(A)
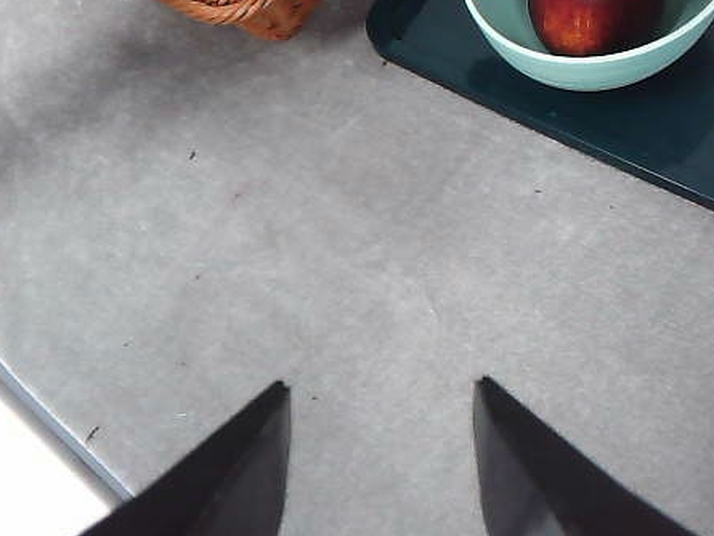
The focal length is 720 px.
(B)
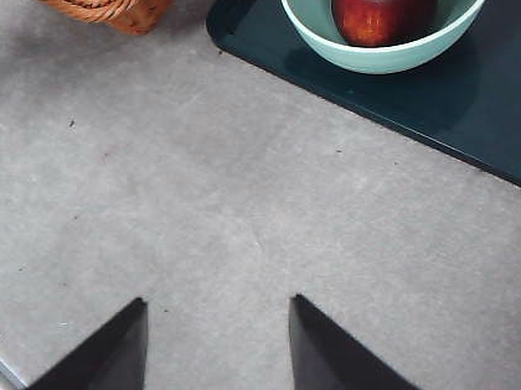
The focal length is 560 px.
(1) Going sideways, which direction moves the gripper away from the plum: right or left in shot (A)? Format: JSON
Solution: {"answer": "left"}
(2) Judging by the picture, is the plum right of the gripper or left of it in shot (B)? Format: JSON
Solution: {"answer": "right"}
